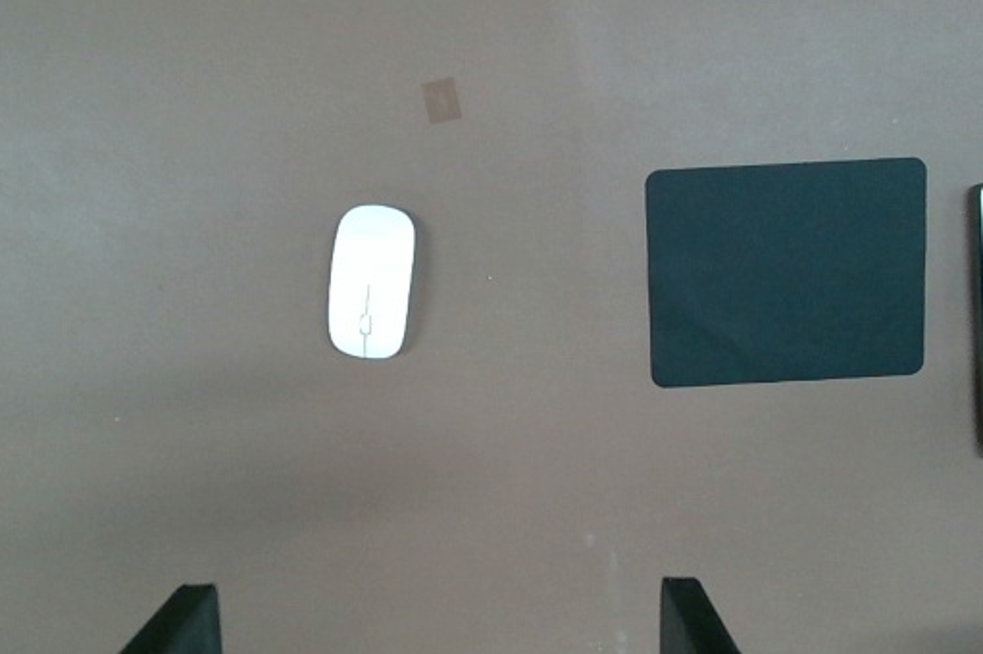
In real life, the mouse is about 11.5 cm long.
Relative to the camera, the mouse sits at a depth of 55.2 cm.
Edge to edge, the mouse spans 6.1 cm.
